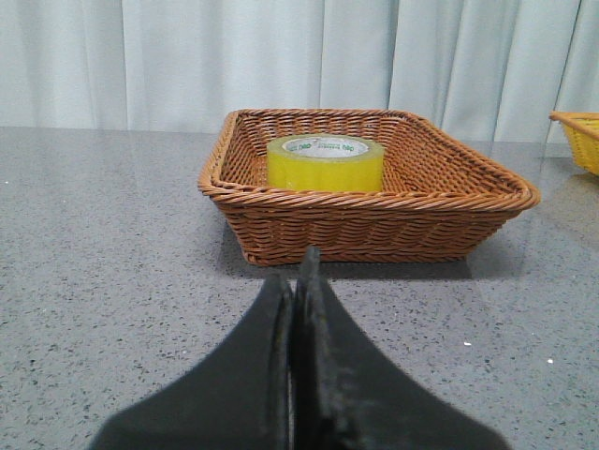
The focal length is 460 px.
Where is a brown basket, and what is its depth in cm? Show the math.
Pixel: (445, 197)
Opposite edges: (199, 187), (534, 187)
Size in pixels = 534 - 199 = 335 px
Real size: about 23.6 cm
Distance = focal length * real size / size in pixels = 460 * 23.6 / 335 = 32.4 cm
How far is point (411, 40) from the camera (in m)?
0.728
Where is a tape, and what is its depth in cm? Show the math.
Pixel: (302, 161)
Opposite edges: (267, 162), (382, 162)
Size in pixels = 382 - 267 = 115 px
Real size: about 10.4 cm
Distance = focal length * real size / size in pixels = 460 * 10.4 / 115 = 41.6 cm
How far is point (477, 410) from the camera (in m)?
0.221
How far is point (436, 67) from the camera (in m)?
0.751
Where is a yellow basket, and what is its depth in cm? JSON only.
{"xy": [581, 126], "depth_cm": 56.9}
